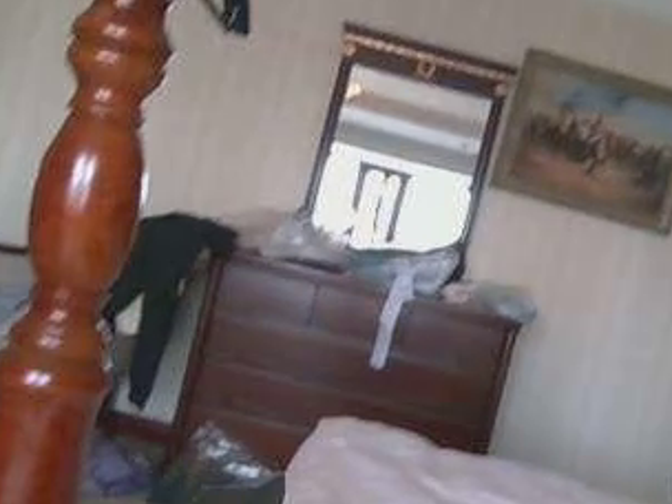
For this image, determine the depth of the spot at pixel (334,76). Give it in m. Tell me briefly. The spot at pixel (334,76) sits 3.74 meters from the camera.
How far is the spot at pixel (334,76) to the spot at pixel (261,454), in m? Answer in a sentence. Going straight from the spot at pixel (334,76) to the spot at pixel (261,454) covers 1.59 meters.
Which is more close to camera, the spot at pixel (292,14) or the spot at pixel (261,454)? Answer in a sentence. Between the spot at pixel (292,14) and the spot at pixel (261,454), the lens is nearest to the spot at pixel (261,454).
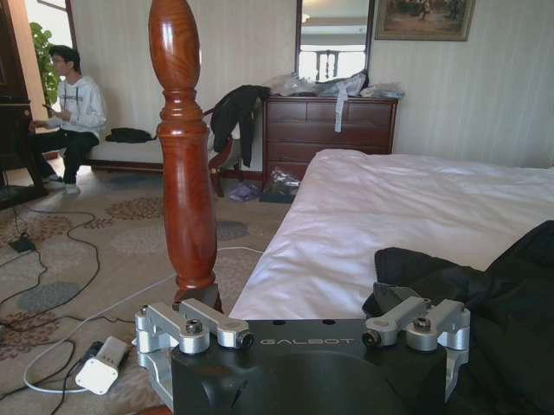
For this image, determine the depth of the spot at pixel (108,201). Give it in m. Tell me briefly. The spot at pixel (108,201) sits 2.86 meters from the camera.
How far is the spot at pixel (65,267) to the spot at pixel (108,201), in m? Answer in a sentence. Going straight from the spot at pixel (65,267) to the spot at pixel (108,201) covers 1.18 meters.
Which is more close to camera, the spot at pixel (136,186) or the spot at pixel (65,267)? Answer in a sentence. Between the spot at pixel (136,186) and the spot at pixel (65,267), the lens is nearest to the spot at pixel (65,267).
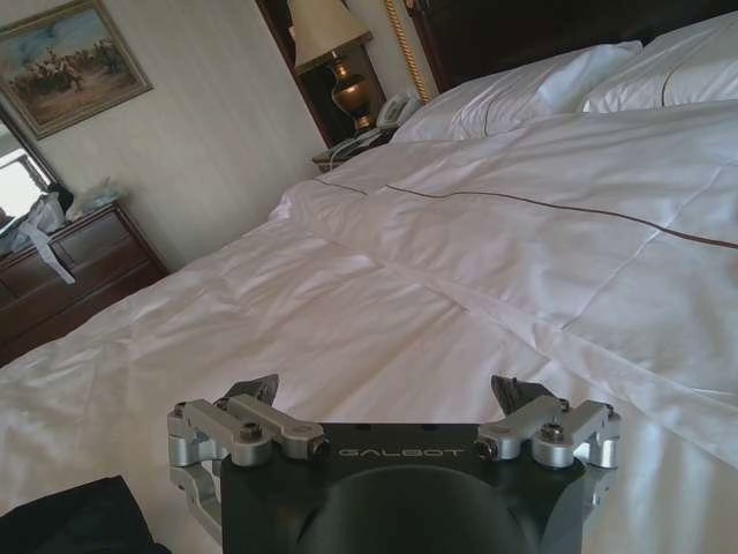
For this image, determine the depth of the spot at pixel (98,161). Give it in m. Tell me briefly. The spot at pixel (98,161) sits 3.06 meters from the camera.
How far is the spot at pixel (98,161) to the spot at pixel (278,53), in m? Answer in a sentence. Going straight from the spot at pixel (98,161) to the spot at pixel (278,53) covers 1.53 meters.
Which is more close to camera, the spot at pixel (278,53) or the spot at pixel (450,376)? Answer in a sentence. Between the spot at pixel (278,53) and the spot at pixel (450,376), the lens is nearest to the spot at pixel (450,376).
